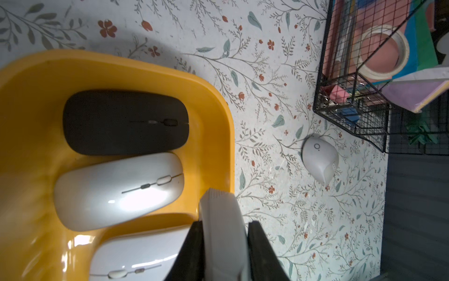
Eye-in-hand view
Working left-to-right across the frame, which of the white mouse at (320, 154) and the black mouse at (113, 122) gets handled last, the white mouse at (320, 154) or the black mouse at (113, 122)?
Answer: the white mouse
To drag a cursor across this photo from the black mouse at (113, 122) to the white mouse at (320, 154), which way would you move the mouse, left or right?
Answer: right
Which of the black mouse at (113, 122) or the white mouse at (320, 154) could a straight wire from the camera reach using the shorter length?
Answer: the black mouse
